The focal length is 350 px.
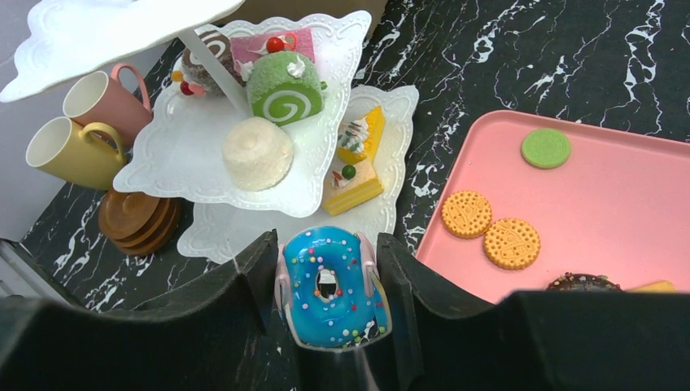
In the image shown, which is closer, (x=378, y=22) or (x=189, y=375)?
(x=189, y=375)

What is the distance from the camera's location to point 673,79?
1.149ft

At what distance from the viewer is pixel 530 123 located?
1.221ft

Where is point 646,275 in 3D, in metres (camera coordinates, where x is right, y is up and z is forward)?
(0.250, -0.064, 0.290)

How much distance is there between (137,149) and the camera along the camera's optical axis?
347 millimetres

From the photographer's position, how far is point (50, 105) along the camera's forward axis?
0.59 meters

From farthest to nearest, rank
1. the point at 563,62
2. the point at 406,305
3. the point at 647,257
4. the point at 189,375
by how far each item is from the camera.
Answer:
the point at 563,62
the point at 647,257
the point at 406,305
the point at 189,375

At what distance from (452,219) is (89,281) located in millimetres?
495

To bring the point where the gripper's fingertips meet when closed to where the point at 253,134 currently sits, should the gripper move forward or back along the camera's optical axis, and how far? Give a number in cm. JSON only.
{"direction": "forward", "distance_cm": 12.9}

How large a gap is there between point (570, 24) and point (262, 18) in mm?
431

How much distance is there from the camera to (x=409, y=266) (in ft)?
0.33

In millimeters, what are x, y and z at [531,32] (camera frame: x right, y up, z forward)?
(227, 203, 426)

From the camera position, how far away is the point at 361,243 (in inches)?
7.92

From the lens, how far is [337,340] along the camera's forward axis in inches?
7.62

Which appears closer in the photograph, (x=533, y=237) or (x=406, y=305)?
(x=406, y=305)

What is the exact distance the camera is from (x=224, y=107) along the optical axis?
322 millimetres

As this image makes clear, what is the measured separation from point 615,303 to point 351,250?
167 millimetres

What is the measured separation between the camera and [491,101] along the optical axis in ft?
1.33

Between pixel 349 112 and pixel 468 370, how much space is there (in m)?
0.41

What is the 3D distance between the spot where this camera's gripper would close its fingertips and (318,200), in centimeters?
10.8

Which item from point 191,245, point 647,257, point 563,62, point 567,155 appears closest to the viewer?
point 647,257

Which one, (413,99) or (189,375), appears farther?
(413,99)

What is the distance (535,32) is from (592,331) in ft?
1.61

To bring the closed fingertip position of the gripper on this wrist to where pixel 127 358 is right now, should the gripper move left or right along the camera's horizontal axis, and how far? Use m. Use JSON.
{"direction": "left", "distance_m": 0.023}

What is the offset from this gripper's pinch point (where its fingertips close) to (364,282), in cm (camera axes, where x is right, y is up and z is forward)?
(1.8, -2.8, 4.4)

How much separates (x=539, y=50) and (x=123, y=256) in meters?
0.60

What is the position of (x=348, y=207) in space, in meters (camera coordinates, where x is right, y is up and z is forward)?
(0.003, -0.009, 0.393)
